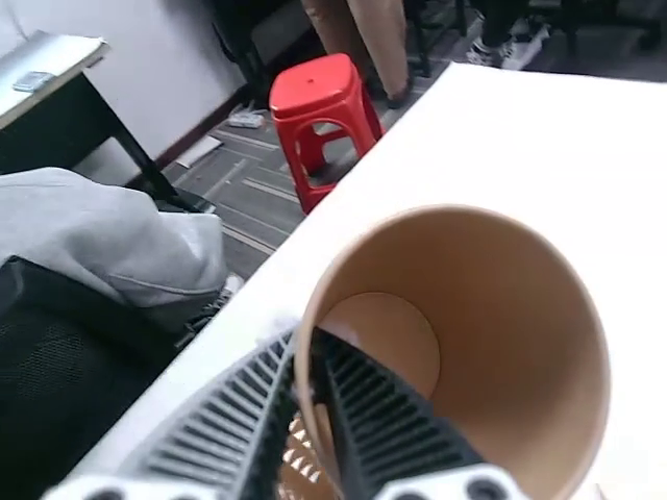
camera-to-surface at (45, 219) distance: 18.0 inches
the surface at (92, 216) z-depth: 19.0 inches
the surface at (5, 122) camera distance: 50.0 inches
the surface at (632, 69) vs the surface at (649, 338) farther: The surface at (632, 69)
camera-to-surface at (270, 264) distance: 21.3 inches
